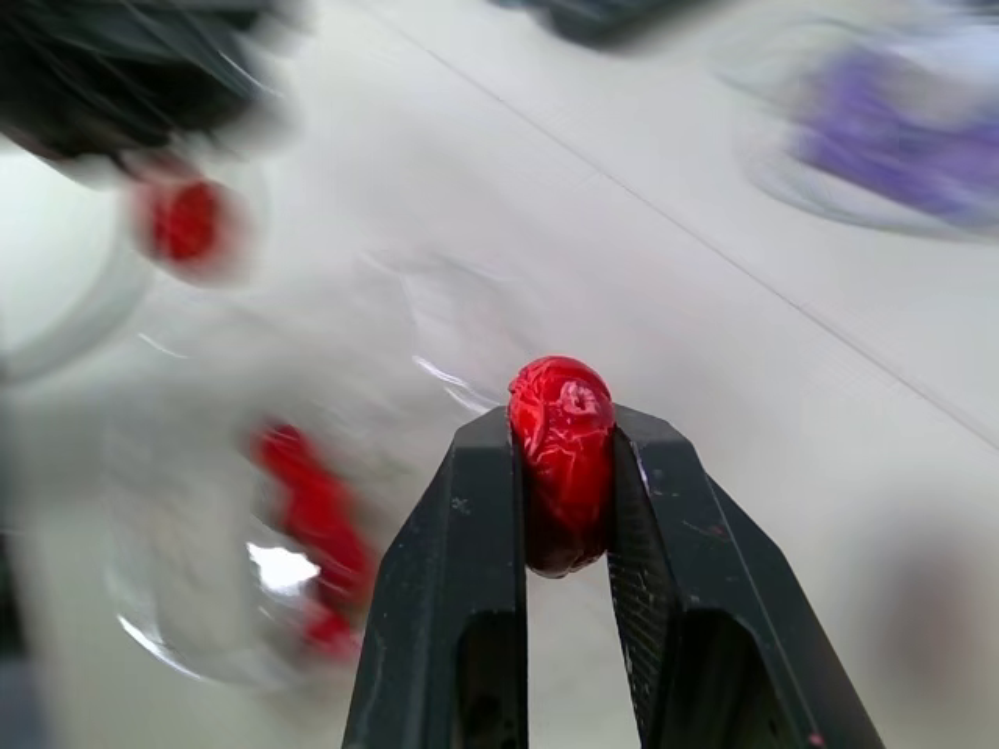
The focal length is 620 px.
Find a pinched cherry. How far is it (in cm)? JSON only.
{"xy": [562, 454], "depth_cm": 7.9}
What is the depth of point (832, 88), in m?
0.379
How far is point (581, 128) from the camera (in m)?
0.447
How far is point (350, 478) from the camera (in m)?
0.280
